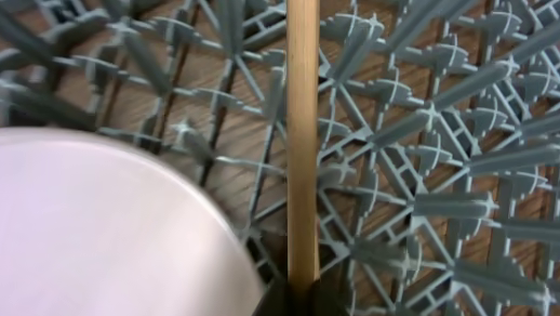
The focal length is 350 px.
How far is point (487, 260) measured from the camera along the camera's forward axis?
24.9 centimetres

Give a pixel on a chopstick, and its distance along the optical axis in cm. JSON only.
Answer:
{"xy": [303, 128], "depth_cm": 8.3}

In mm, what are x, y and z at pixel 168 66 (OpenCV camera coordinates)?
(-76, -62, 245)

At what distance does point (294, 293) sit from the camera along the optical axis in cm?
8.9

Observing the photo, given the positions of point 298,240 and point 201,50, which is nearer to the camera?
point 298,240

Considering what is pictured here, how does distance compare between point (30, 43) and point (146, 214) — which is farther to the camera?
point (30, 43)

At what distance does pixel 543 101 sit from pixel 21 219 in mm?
354

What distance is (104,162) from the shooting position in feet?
0.58

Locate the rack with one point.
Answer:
[476, 193]

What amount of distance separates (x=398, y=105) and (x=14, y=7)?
268 millimetres

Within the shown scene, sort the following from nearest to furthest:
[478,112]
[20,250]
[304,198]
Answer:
[304,198] < [20,250] < [478,112]

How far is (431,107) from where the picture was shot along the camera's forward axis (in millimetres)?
257

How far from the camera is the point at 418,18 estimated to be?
0.22m

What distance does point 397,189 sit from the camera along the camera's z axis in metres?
0.25

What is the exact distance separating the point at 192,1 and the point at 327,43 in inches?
3.91

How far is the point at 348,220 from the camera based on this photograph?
0.795ft

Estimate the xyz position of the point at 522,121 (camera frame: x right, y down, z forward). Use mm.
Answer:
(188, -28, 260)

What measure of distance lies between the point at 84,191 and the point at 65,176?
0.42 inches

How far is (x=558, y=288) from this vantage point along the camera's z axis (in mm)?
238
